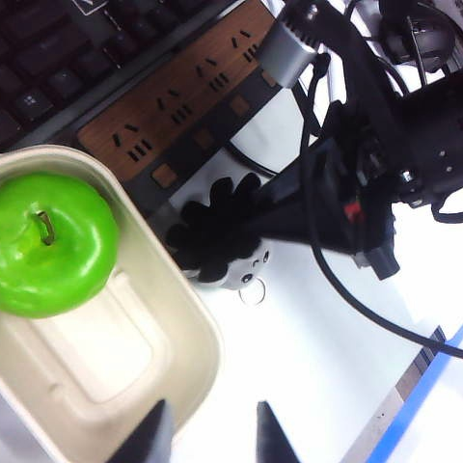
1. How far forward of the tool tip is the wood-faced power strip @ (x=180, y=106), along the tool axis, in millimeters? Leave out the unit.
251
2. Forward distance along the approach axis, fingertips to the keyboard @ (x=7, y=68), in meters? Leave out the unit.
0.199
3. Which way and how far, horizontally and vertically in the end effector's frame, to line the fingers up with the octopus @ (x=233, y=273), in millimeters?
left by 8; down by 89
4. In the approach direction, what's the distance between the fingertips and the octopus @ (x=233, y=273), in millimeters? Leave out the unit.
181
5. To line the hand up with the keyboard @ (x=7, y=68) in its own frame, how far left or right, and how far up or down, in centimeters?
left by 13.4; up by 4.0
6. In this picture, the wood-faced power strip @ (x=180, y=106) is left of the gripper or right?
left
